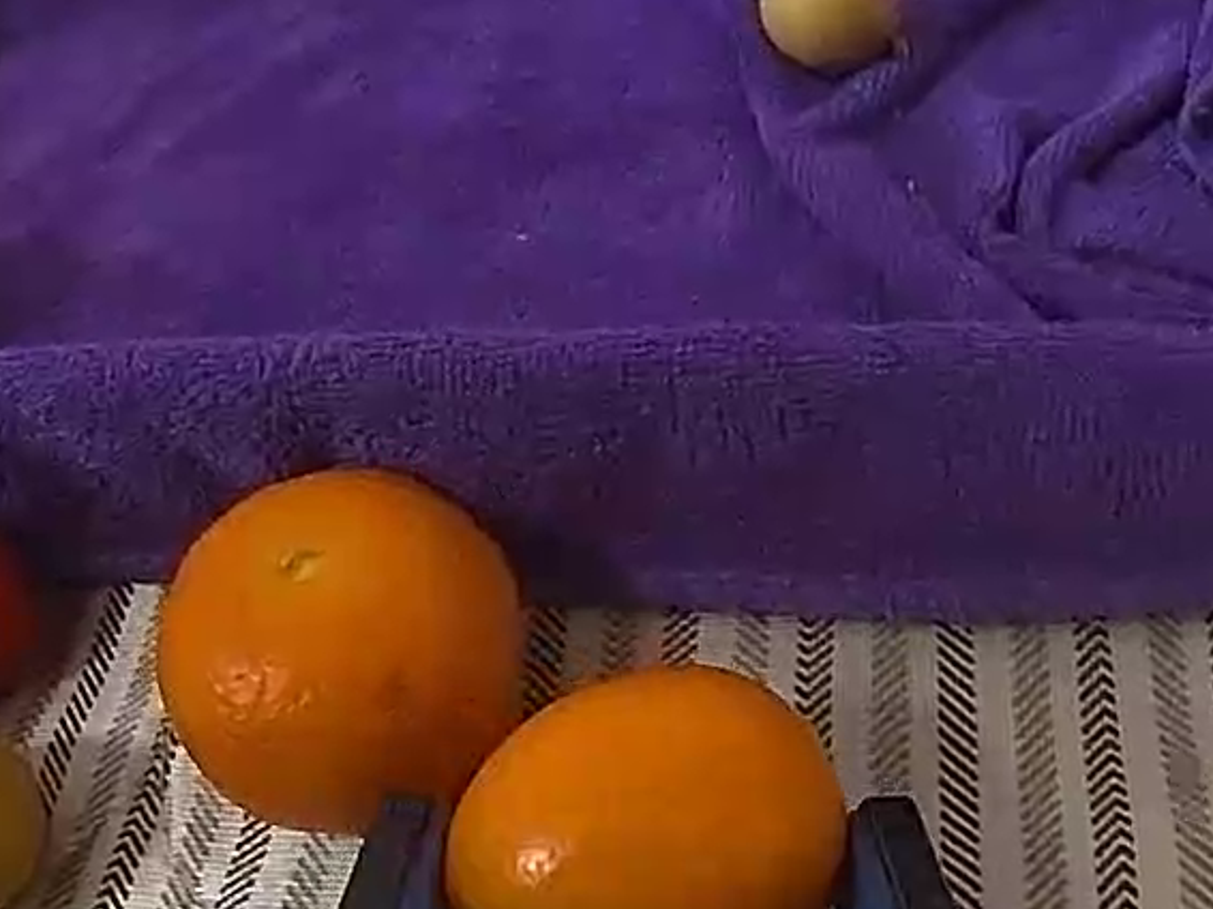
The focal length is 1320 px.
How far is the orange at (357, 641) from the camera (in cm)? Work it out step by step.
Actual size ≈ 3.9 cm
Edge pixels: (170, 714), (514, 581)
Size in pixels = √((514 − 170)² + (714 − 581)²) = 369 px
Depth = focal length × actual size / size in pixels = 1320 × 3.9 / 369 = 14.0 cm
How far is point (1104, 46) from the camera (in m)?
0.207
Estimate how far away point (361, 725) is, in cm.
12.7
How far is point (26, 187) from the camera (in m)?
0.245
